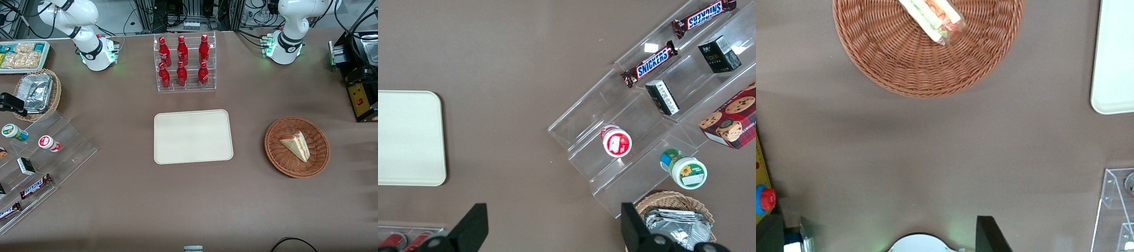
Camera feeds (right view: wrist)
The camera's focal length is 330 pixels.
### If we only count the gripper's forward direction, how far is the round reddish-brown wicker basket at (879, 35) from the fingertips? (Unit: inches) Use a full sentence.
In the gripper's forward direction, the gap from the tips to the round reddish-brown wicker basket at (879, 35) measures 16.8in.

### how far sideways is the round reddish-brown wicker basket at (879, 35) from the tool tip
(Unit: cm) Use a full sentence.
Seen from the wrist camera, the round reddish-brown wicker basket at (879, 35) is offset from the fingertips by 3.2cm to the left.

